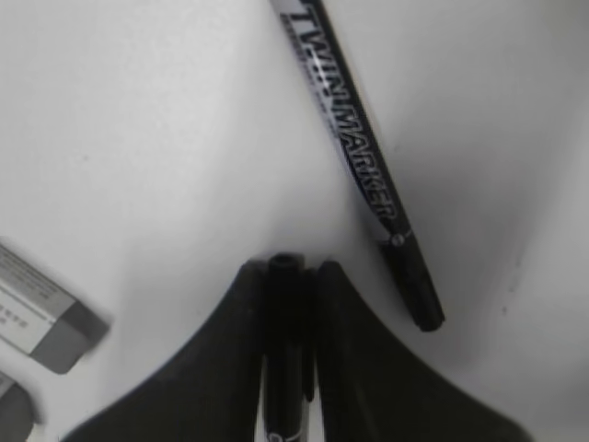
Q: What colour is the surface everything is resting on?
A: Pale grey or off-white
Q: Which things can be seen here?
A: There are dark gripper fingers, a dark pen-like object between them, a marker with printed lettering, and two grey-ended objects at the left edge.
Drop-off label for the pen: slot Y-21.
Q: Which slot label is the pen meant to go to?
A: Y-21
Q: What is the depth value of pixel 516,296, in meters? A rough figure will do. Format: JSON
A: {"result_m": 0.12}
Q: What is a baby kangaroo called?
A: A joey
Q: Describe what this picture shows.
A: A close, slightly blurry view of a gripper's dark fingers around a dark pen-like object, above a pale surface with a printed marker and other items lying nearby.
